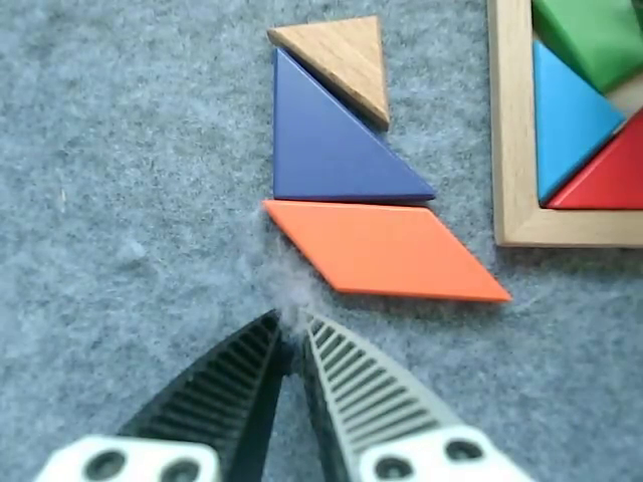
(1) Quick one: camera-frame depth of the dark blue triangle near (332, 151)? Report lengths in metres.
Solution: Roughly 0.130 metres.
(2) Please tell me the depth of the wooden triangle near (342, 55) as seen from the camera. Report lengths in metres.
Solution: The wooden triangle near (342, 55) sits about 0.133 metres away.
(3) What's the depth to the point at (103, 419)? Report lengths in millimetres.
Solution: I'd estimate 133 millimetres.
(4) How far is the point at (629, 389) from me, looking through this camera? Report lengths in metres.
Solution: About 0.126 metres from the camera.
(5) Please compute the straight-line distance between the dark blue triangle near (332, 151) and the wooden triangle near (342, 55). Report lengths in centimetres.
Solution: It comes to 2.9 centimetres.
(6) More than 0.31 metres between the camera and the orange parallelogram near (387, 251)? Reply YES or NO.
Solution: NO
